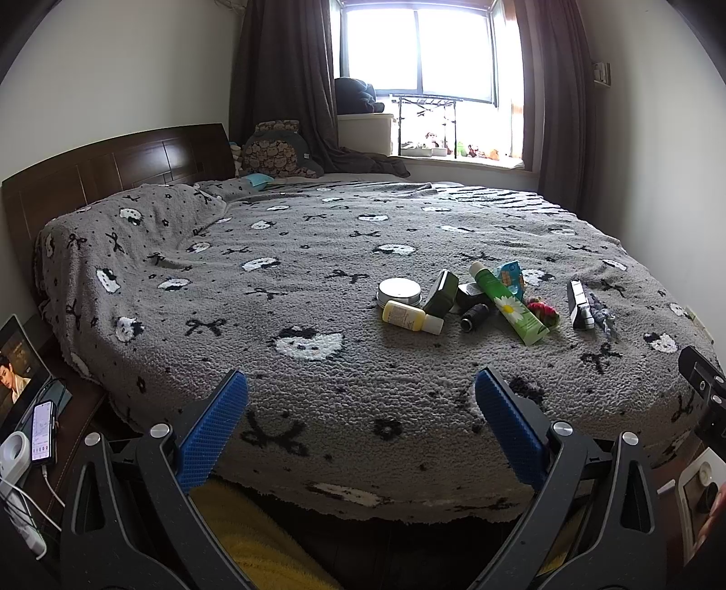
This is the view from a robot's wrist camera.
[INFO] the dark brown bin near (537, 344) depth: not found
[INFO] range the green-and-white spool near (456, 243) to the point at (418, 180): not in the image
